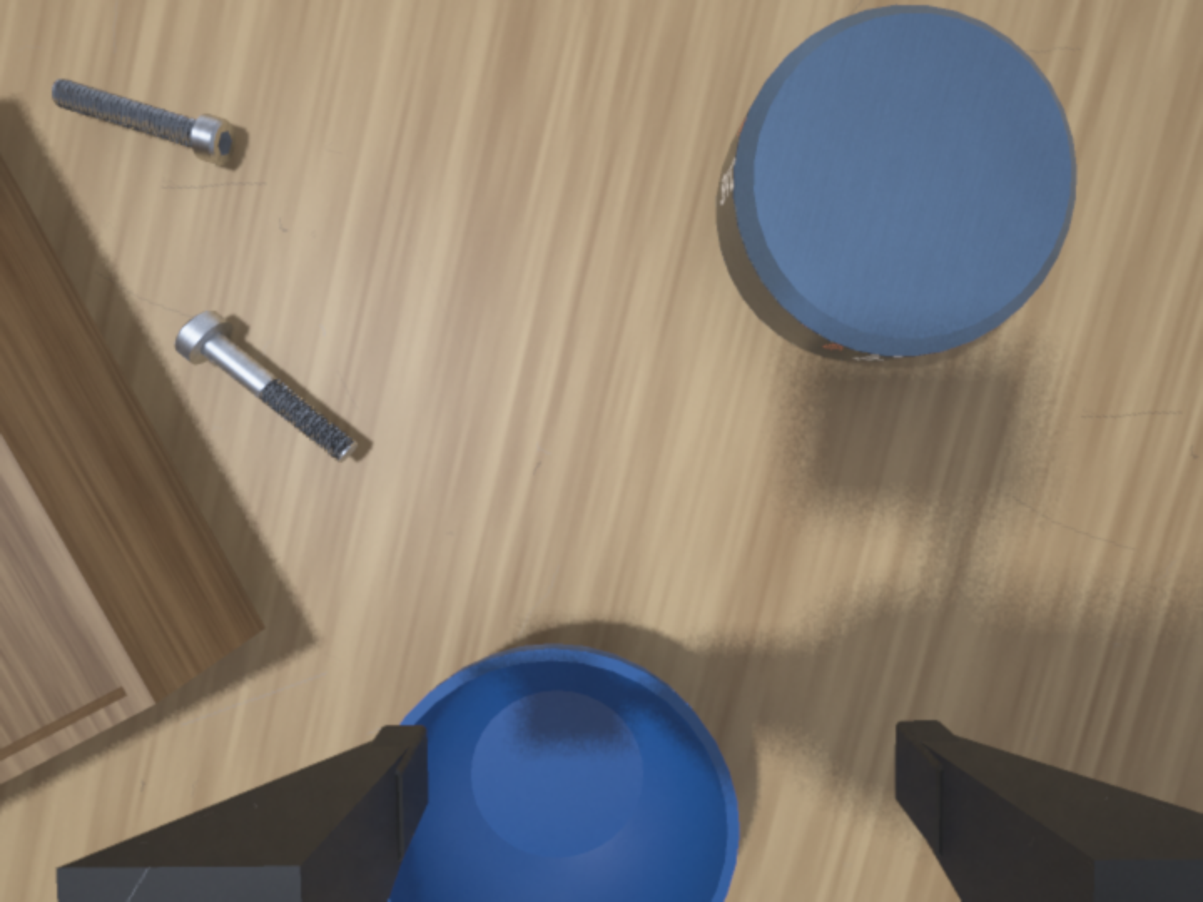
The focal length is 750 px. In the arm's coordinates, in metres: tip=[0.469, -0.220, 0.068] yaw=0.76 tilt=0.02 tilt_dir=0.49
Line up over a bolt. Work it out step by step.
Bolt: pixel (219, 348)
Going straight down, the gripper lands at: (645, 685)
Offset right in the picture: about -0.113 m
Offset up in the picture: about 0.087 m
Picture right, in the arm's axes = (cos(yaw), sin(yaw)) = (cos(0.76), sin(0.76)) = (0.725, 0.689)
Picture up, in the arm's axes = (-sin(yaw), cos(yaw)) = (-0.689, 0.725)
Move = offset right * picture right + offset up * picture up = -0.113 * (0.725, 0.689) + 0.087 * (-0.689, 0.725) = (-0.142, -0.015) m
New position = tip + move = (0.469, -0.220) + (-0.142, -0.015) = (0.327, -0.235) m
Length of the move = sqrt((-0.142)^2 + (-0.015)^2) = 0.143 m
Already lined up (within 0.02 m)? 0.143 >= 0.02, so no
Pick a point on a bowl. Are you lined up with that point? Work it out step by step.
Bowl: pixel (568, 787)
Going straight down, the gripper lands at: (645, 685)
Offset right in the picture: about -0.020 m
Offset up in the picture: about -0.042 m
Picture right, in the arm's axes = (cos(yaw), sin(yaw)) = (cos(0.76), sin(0.76)) = (0.725, 0.689)
Picture up, in the arm's axes = (-sin(yaw), cos(yaw)) = (-0.689, 0.725)
Move = offset right * picture right + offset up * picture up = -0.020 * (0.725, 0.689) + (-0.042) * (-0.689, 0.725) = (0.014, -0.044) m
New position = tip + move = (0.469, -0.220) + (0.014, -0.044) = (0.483, -0.264) m
Length of the move = sqrt(0.014^2 + (-0.044)^2) = 0.046 m
Lined up (within 0.02 m)? 0.046 >= 0.02, so no
